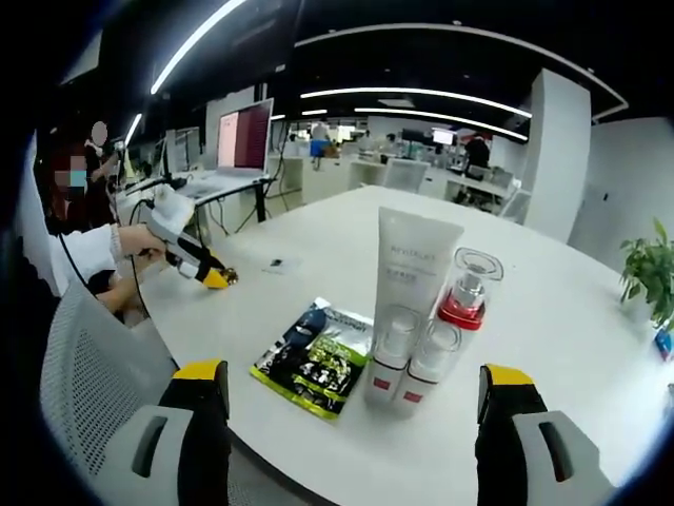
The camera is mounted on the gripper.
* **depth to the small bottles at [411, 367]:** 15.2 centimeters.
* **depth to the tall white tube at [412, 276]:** 15.9 centimeters.
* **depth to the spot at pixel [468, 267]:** 14.0 centimeters.
